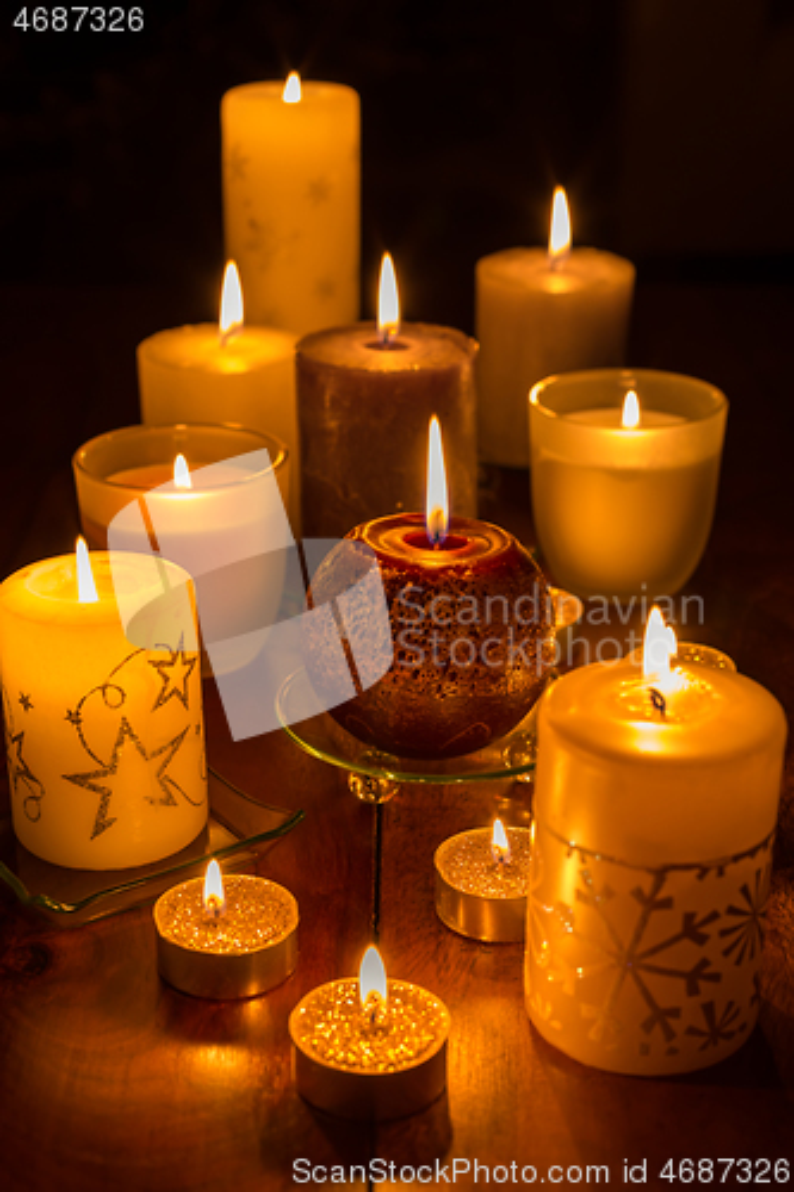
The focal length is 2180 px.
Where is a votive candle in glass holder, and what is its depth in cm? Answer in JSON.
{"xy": [196, 518], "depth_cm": 71.9}
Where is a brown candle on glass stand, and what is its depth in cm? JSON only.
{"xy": [435, 630], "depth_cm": 62.0}
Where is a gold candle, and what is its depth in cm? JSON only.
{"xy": [370, 1045], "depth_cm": 54.7}
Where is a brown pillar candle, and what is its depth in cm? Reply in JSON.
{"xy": [382, 418], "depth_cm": 77.4}
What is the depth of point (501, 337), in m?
0.89
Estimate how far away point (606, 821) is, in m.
0.55
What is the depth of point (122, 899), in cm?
61.4
